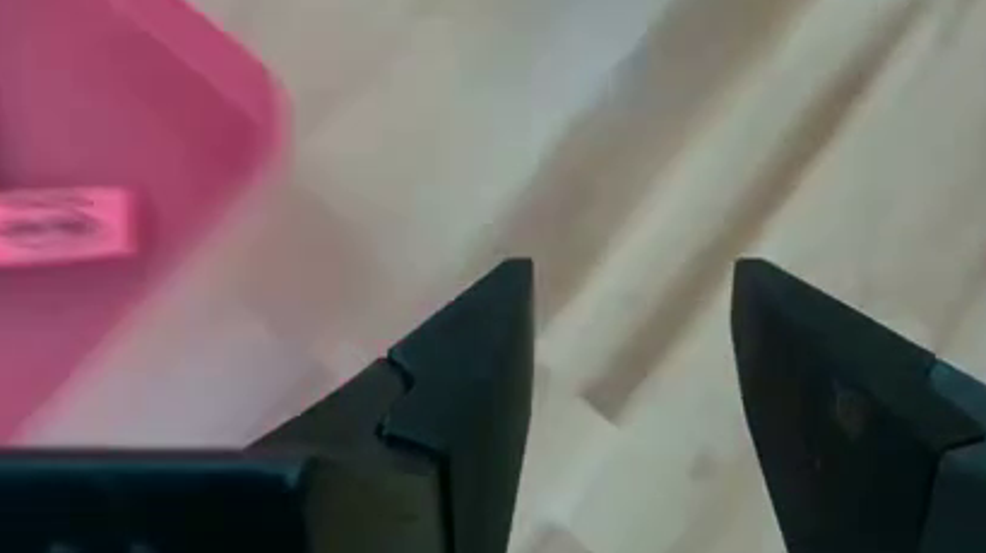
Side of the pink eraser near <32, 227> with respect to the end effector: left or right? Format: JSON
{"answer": "left"}

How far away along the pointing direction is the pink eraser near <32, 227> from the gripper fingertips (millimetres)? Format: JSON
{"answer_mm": 117}

